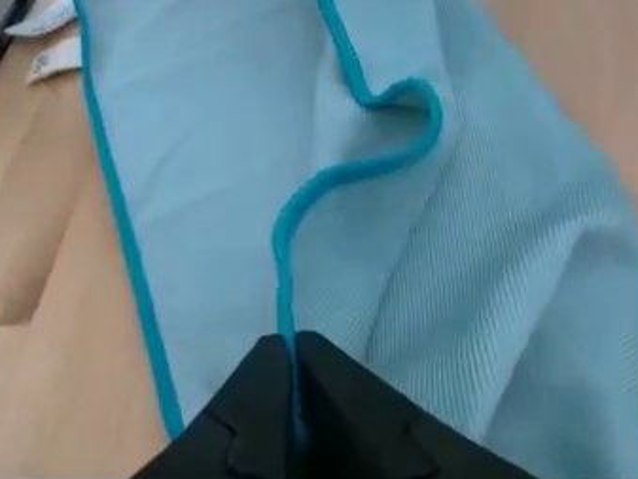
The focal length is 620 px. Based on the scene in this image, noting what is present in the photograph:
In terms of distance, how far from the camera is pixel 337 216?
0.206m

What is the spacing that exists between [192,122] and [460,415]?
0.172 metres

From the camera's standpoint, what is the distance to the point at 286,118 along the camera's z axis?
0.835 ft

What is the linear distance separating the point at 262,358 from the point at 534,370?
99 millimetres

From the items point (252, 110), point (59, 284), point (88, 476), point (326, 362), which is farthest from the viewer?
point (252, 110)

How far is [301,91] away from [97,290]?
120 mm

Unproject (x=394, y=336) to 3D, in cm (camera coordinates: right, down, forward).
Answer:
(2.0, 2.7, 17.4)

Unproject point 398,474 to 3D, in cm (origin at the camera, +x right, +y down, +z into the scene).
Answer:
(0.8, 2.3, 6.1)

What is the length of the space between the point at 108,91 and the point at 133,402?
0.168 meters

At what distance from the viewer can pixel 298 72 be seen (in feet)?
0.894

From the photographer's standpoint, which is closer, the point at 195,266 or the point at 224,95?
the point at 195,266

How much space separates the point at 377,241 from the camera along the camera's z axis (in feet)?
0.647

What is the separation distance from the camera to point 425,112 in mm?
227

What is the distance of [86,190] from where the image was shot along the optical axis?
0.820 feet

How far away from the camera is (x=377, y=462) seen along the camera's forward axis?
0.064 m

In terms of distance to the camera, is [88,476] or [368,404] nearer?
[368,404]

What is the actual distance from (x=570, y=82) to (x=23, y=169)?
0.752 feet

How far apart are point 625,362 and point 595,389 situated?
0.49 inches

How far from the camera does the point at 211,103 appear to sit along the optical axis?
271mm

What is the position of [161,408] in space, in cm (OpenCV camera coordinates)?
(-4.8, 5.1, 18.0)

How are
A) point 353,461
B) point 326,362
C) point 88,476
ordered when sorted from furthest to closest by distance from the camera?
point 88,476 → point 326,362 → point 353,461

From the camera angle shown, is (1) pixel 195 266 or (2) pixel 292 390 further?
(1) pixel 195 266

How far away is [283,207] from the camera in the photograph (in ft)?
0.686
